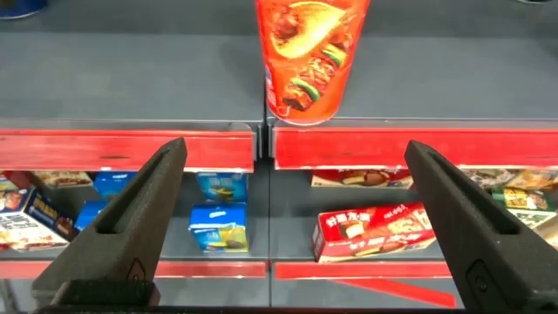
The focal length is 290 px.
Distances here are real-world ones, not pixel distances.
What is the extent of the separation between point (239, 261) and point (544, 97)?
1.744ft

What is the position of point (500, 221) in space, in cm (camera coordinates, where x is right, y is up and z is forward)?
(6.3, -1.9, 8.1)

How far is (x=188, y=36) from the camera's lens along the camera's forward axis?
338 millimetres

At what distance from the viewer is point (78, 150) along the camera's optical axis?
26.4cm

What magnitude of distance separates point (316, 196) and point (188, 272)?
318mm

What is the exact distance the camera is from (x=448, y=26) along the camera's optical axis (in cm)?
35.3

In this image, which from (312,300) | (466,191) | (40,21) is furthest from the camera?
(312,300)

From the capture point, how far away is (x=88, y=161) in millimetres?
272

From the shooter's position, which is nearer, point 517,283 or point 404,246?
point 517,283

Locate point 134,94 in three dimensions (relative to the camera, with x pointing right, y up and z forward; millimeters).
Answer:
(-138, 60, 280)

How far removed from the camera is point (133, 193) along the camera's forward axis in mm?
88

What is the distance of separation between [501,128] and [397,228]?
29.8 cm

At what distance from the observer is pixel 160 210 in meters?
0.095

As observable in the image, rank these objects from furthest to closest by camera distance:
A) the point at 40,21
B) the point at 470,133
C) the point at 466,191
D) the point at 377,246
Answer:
the point at 377,246
the point at 40,21
the point at 470,133
the point at 466,191

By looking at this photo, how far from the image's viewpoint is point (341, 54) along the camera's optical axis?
211 mm

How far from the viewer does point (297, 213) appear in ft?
2.124

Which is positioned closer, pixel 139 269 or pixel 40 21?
pixel 139 269

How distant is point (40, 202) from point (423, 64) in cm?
64.9

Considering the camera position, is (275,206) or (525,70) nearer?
(525,70)

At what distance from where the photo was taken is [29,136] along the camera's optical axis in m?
0.253

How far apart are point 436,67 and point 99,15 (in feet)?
1.311

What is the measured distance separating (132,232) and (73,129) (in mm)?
239

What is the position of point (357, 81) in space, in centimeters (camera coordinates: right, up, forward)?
(8.1, 7.6, 29.2)
